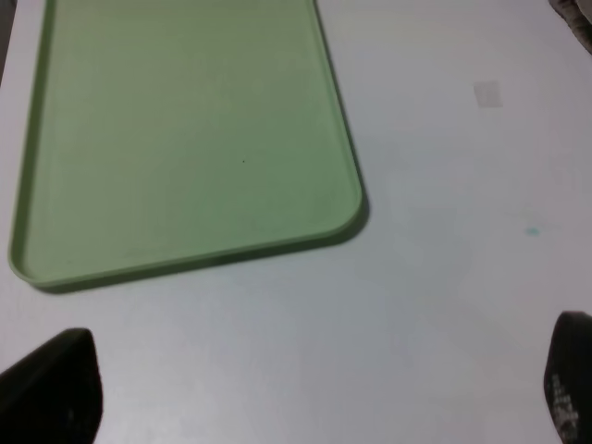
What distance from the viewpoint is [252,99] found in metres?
0.45

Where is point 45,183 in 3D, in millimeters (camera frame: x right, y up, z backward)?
(-186, 26, -422)

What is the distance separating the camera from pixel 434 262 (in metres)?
0.37

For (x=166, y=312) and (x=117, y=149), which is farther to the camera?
(x=117, y=149)

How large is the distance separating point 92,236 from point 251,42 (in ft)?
0.70

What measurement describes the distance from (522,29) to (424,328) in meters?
0.29

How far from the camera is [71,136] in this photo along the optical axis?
17.43 inches

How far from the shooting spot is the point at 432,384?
333 millimetres

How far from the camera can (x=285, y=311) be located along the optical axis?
364 mm

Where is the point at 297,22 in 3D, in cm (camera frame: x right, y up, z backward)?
(0.2, 17.2, -49.6)

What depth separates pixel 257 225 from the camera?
392mm

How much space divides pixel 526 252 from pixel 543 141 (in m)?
0.10

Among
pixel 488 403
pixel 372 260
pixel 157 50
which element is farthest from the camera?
pixel 157 50

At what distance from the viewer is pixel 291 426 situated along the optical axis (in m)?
0.33

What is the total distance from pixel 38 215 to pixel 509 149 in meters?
0.34

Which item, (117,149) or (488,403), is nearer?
(488,403)

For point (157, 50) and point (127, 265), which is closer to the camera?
point (127, 265)

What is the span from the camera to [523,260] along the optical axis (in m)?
0.37

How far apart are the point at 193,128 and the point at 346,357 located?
0.700 feet

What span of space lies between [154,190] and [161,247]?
0.159 ft

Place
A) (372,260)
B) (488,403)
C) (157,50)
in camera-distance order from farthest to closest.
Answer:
(157,50) > (372,260) > (488,403)

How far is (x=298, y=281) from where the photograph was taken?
0.37 meters

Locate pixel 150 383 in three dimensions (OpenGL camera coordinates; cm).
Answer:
(-8.8, -10.0, -34.6)
